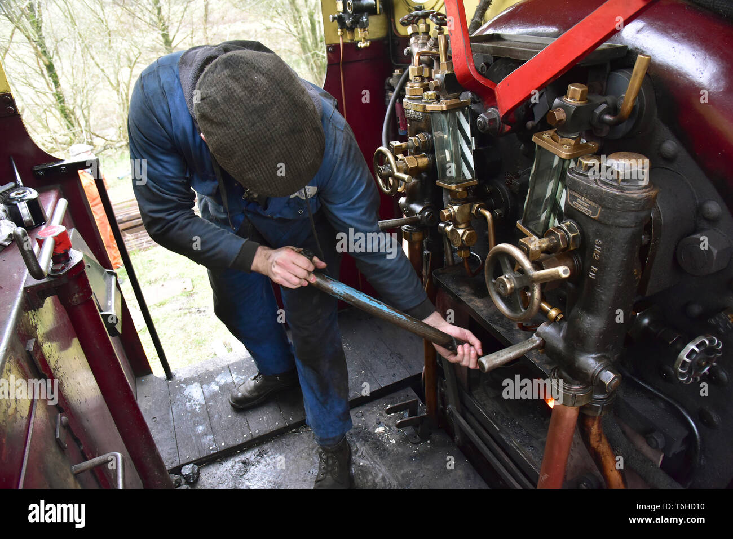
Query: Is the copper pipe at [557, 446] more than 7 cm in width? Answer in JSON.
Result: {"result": false}
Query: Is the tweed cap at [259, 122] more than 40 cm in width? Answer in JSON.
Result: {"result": false}
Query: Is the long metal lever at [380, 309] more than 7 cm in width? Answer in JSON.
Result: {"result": false}
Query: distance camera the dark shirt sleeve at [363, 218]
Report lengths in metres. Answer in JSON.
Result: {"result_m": 1.479}
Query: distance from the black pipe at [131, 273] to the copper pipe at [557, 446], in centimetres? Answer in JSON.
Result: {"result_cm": 142.8}
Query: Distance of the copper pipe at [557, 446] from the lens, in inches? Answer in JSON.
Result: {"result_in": 47.2}
